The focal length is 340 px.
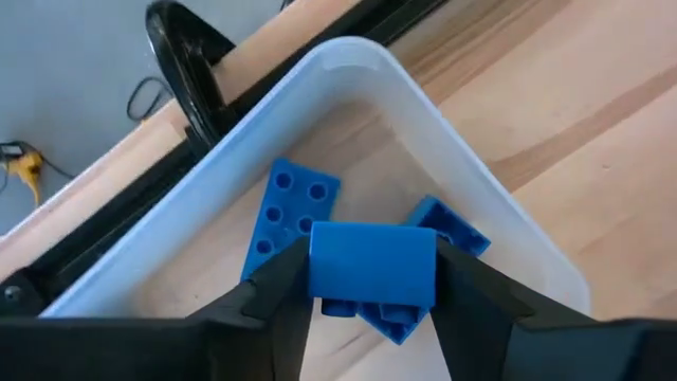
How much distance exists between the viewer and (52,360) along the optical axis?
0.04m

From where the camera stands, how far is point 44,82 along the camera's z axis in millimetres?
1081

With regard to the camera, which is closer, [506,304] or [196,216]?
[506,304]

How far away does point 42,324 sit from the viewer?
3.5 cm

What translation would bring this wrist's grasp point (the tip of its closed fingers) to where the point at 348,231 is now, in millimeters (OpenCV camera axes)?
(-8, -9, -21)

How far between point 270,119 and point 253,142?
0.042ft

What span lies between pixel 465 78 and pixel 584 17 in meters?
0.06

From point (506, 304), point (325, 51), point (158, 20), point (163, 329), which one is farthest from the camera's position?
point (158, 20)

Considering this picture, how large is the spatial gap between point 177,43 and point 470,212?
0.512 ft

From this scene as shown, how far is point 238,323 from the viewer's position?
56mm

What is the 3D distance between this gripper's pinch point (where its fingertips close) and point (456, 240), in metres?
0.06

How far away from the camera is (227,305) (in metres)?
0.06

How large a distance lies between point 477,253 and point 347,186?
69mm

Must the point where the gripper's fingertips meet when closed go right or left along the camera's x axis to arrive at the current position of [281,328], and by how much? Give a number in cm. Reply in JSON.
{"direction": "left", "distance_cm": 2.2}

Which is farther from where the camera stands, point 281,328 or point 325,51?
point 325,51

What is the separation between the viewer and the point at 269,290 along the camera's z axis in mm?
69

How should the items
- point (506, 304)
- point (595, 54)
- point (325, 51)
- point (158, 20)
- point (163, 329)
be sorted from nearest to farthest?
1. point (163, 329)
2. point (506, 304)
3. point (325, 51)
4. point (158, 20)
5. point (595, 54)

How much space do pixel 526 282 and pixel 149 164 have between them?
0.21 meters

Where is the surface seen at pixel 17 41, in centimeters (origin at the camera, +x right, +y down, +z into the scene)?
(-102.3, -48.2, 107.7)

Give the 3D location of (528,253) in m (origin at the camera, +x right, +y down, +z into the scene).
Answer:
(0.097, 0.031, 0.175)

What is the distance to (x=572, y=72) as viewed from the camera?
0.16 meters

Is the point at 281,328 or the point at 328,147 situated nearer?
the point at 281,328

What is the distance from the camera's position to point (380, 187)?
17.5cm

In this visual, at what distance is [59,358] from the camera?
0.115 feet

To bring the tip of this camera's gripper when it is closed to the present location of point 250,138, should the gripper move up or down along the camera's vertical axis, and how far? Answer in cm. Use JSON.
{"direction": "up", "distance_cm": 3.9}

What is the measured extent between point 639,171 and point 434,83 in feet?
0.36

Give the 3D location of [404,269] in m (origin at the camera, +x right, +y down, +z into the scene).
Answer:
(0.016, 0.019, 0.086)
